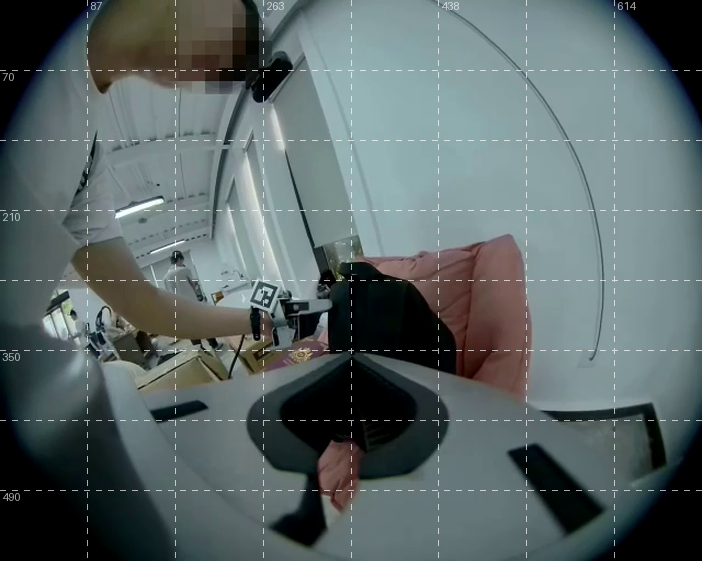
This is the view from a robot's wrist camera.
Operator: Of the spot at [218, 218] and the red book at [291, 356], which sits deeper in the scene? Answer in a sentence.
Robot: Between the spot at [218, 218] and the red book at [291, 356], the object deeper in the scene is the spot at [218, 218].
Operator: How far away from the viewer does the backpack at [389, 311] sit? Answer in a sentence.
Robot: From the lens, the backpack at [389, 311] is about 30.2 cm away.
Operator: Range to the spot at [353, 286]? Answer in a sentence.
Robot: The camera's distance to the spot at [353, 286] comes out to 35.3 cm.
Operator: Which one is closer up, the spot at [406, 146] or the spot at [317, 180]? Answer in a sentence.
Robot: Of the spot at [406, 146] and the spot at [317, 180], nearest the camera position is the spot at [406, 146].
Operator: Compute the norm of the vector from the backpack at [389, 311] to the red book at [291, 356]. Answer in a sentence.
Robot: The distance separating the backpack at [389, 311] and the red book at [291, 356] is roughly 43.3 cm.
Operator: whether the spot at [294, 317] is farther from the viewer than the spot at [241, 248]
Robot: No.
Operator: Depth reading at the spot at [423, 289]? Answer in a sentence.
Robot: The distance between the lens and the spot at [423, 289] is 53.5 cm.
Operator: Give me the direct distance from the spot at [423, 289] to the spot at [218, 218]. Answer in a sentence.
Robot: The vector from the spot at [423, 289] to the spot at [218, 218] has a length of 496.8 cm.
